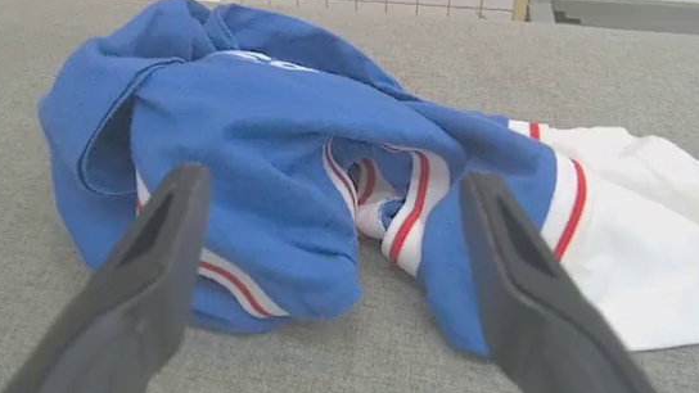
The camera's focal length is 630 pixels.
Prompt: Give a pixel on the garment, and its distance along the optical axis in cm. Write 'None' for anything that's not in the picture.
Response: column 312, row 154, 24cm

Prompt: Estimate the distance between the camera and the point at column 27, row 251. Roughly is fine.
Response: 28cm

